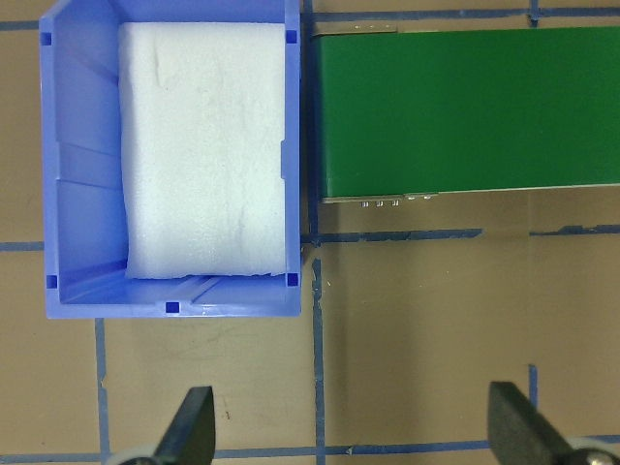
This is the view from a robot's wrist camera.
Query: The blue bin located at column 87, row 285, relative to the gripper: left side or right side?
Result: Left.
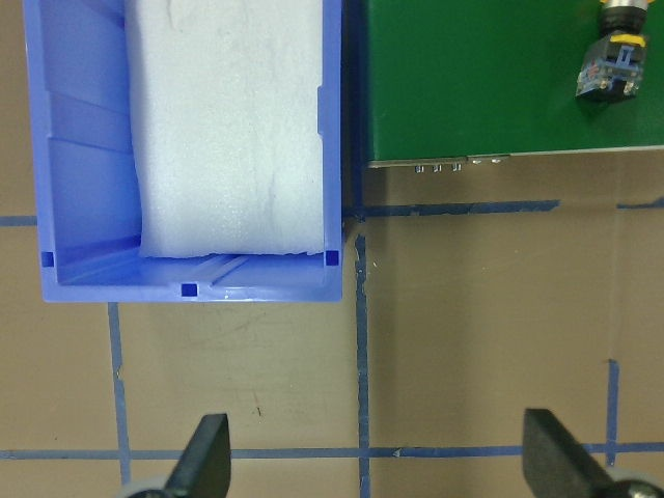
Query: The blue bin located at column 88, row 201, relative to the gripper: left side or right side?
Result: Left.
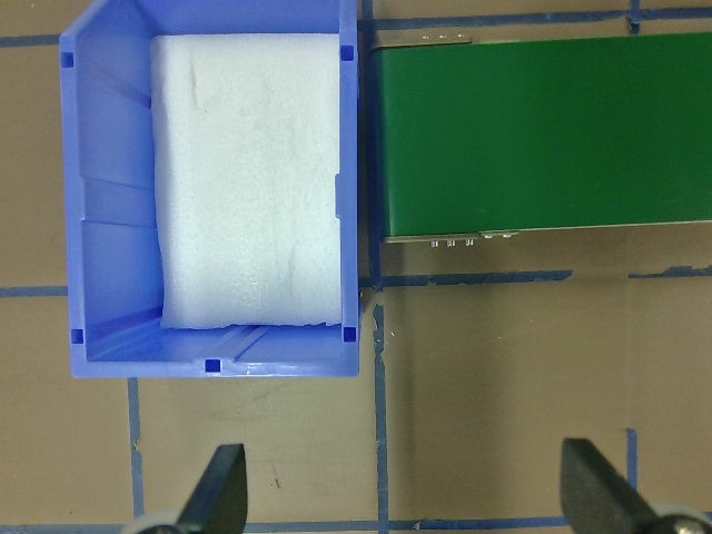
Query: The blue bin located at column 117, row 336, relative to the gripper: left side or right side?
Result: Left.
